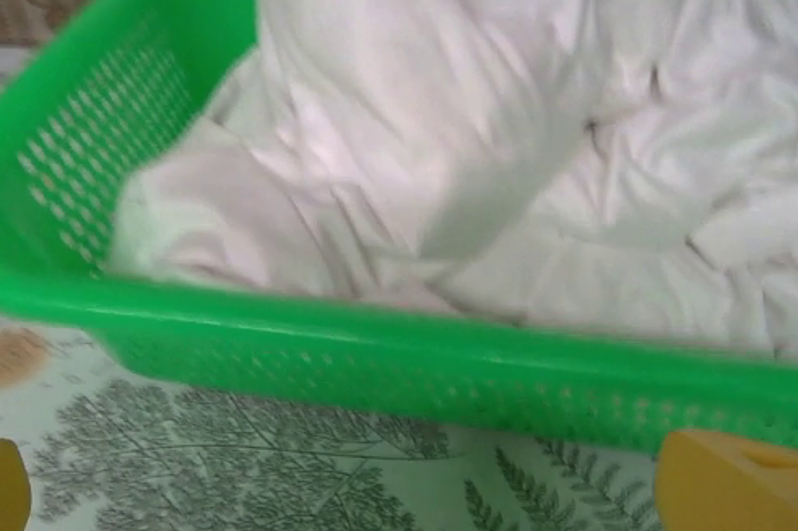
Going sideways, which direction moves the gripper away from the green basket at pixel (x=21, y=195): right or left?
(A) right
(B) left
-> A
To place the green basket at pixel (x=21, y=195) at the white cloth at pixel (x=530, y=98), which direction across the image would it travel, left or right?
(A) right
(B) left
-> A
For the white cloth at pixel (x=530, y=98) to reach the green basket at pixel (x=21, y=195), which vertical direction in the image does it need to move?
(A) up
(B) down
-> B
